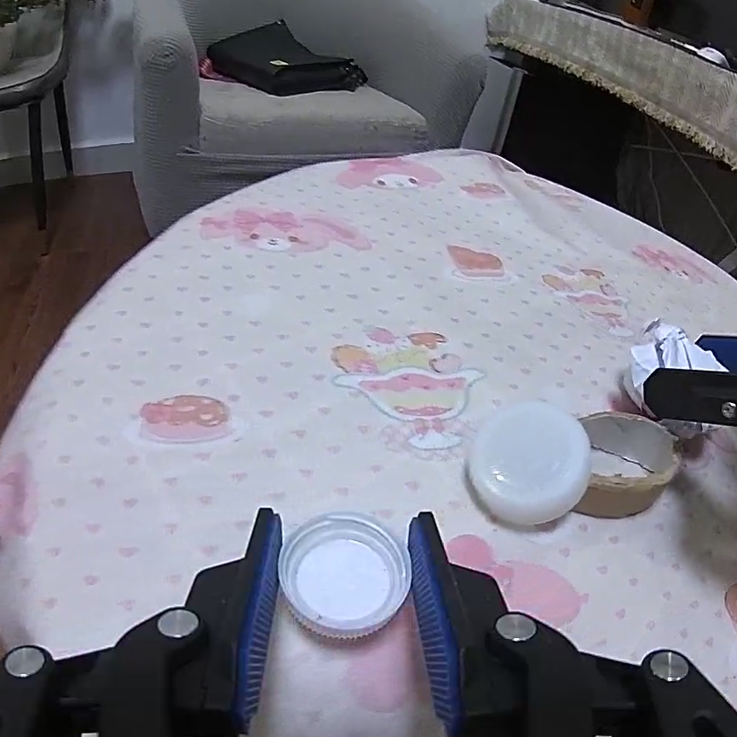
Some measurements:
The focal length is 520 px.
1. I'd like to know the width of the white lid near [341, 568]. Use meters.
0.03 meters
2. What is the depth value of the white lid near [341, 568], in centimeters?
12 centimeters
